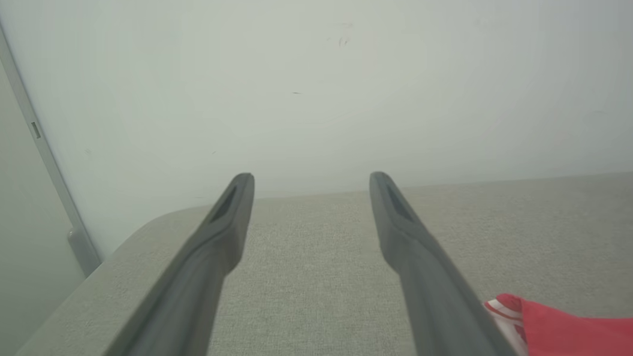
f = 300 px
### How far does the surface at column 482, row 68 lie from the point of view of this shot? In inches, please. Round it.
22 inches

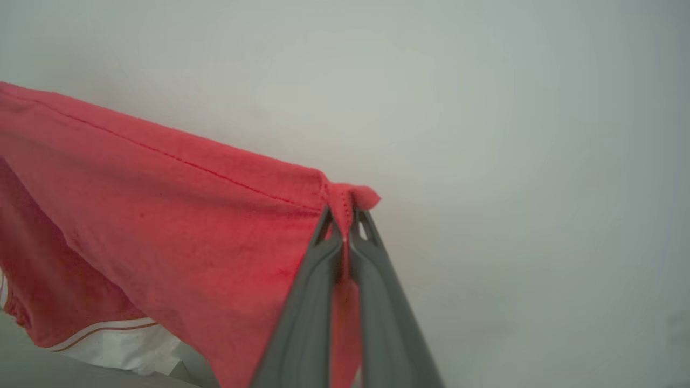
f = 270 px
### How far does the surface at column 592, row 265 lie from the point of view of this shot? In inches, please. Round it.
9 inches

